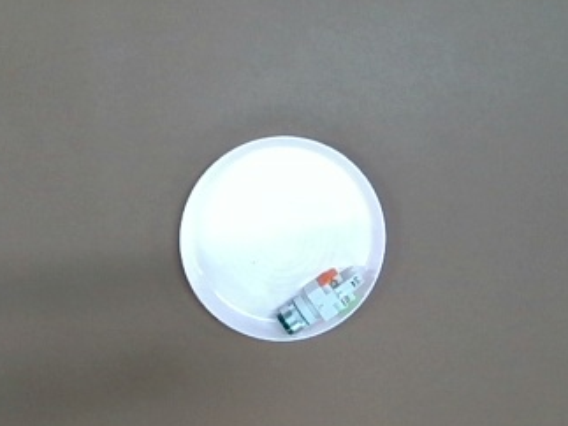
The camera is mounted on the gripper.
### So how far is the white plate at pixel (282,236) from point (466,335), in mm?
198 millimeters

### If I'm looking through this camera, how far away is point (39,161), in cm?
60.6 centimeters

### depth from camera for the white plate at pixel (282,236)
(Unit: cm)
62.3 centimeters

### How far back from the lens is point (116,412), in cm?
62.8 centimeters

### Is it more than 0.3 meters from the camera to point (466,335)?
Yes

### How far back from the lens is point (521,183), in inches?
25.1 inches

